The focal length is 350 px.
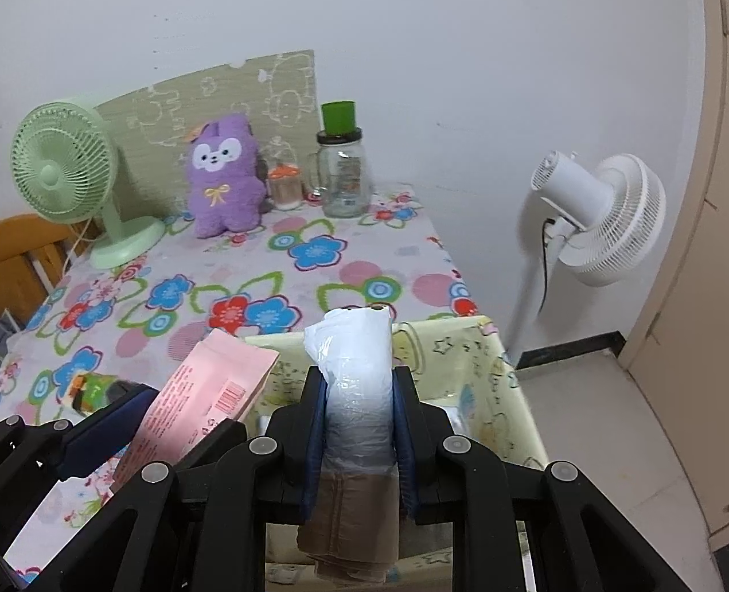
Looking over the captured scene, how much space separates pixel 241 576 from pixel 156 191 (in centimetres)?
76.3

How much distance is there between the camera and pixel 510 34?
501 mm

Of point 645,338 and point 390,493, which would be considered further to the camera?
point 645,338

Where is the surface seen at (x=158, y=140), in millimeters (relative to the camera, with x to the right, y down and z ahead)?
(-405, -305, 563)

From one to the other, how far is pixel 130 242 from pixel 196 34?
404 mm

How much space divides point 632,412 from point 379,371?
1.32 m

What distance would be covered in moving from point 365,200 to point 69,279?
1.903ft

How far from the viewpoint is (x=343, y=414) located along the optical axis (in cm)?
10.4

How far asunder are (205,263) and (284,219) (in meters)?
0.16

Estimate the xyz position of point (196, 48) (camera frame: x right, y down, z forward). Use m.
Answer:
(-0.301, -0.445, 0.468)

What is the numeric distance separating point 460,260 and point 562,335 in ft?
1.81

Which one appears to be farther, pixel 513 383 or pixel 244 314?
pixel 244 314

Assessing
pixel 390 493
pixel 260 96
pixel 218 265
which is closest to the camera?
pixel 390 493

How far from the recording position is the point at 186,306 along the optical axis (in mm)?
415

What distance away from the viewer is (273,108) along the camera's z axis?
0.57m

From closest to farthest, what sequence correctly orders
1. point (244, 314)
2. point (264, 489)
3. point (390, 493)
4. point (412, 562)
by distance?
point (264, 489) < point (390, 493) < point (412, 562) < point (244, 314)

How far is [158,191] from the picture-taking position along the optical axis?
0.63 meters

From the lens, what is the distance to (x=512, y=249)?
812mm

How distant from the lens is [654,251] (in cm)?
84.4

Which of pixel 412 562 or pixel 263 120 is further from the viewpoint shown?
pixel 263 120

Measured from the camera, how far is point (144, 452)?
0.366 ft

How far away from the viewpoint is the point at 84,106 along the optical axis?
1.096 ft

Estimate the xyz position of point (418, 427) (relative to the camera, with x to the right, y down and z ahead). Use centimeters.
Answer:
(1.4, 3.4, 8.6)
